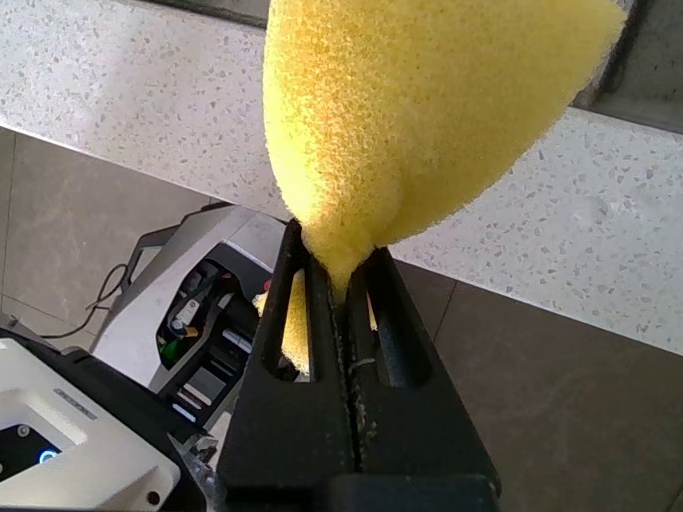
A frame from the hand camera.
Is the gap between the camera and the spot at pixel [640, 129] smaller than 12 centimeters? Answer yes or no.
No
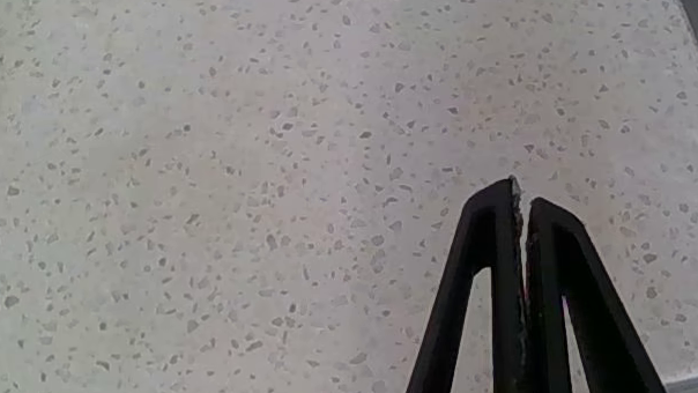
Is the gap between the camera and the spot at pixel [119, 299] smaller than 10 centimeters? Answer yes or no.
No
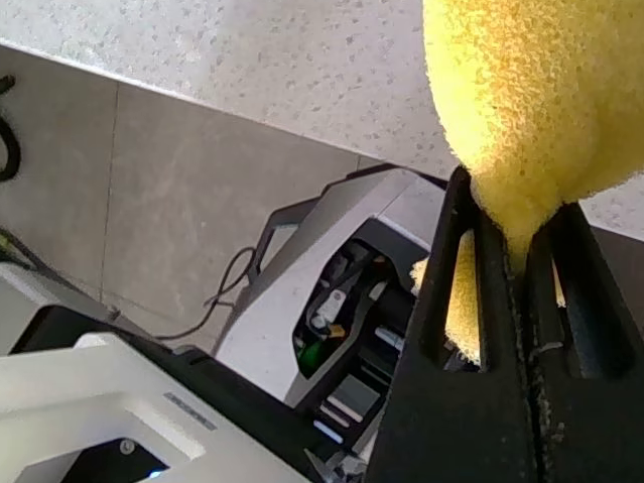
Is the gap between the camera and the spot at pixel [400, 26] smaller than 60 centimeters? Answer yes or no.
Yes
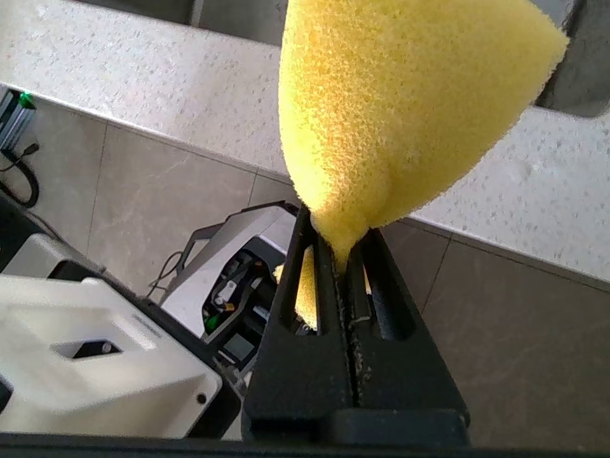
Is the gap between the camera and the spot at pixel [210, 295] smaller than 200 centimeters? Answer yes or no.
Yes
